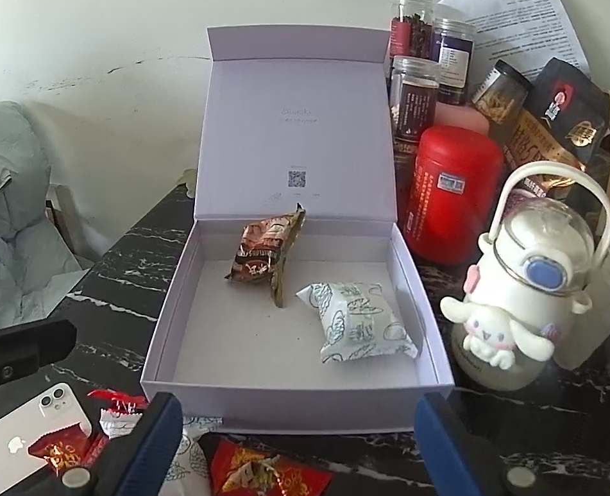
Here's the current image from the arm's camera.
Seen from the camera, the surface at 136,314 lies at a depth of 38 centimeters.
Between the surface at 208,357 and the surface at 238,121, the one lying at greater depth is the surface at 238,121.
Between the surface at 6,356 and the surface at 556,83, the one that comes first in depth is the surface at 6,356.
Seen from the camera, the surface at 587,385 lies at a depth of 31 centimeters.
